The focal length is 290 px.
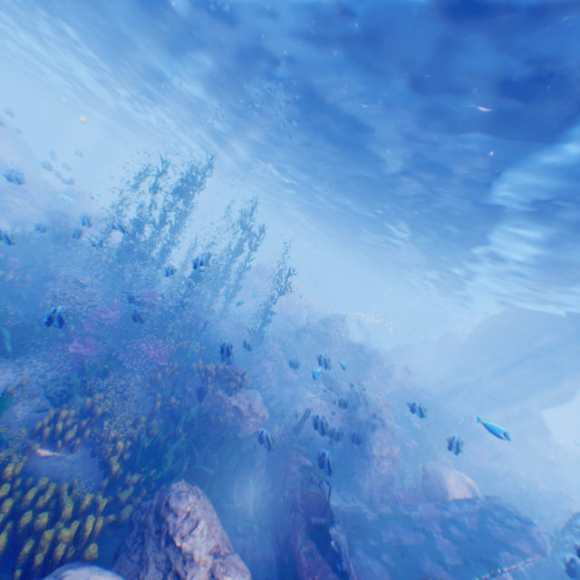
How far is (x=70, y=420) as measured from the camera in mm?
6527

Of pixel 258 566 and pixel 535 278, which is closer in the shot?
pixel 258 566

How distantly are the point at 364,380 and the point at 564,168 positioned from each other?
1556cm

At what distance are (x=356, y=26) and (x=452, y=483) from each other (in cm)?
1491

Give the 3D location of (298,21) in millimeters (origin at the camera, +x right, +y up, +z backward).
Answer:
(267, 8346, -9008)

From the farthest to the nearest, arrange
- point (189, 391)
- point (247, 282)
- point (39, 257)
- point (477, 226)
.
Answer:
point (247, 282), point (477, 226), point (39, 257), point (189, 391)

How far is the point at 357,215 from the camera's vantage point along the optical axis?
24.9 metres

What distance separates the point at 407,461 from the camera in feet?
49.4

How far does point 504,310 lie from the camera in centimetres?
2881

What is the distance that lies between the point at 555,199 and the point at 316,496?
13.2m

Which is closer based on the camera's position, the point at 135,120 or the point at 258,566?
the point at 258,566

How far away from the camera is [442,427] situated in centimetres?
1877

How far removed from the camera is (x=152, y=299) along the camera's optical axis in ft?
42.4

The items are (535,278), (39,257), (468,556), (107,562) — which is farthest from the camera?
(535,278)

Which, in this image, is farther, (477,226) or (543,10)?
(477,226)

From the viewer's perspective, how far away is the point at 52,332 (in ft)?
31.3

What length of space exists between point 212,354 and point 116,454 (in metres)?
6.28

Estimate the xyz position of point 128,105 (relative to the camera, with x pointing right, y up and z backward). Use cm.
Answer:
(-1527, 1741, -2738)

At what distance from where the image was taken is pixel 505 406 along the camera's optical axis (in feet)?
86.0

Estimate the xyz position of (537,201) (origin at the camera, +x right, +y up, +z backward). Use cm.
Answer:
(990, 353, -1159)

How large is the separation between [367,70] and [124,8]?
11694 millimetres

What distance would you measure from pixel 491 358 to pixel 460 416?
27.7ft

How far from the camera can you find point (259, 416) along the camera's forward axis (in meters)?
10.2
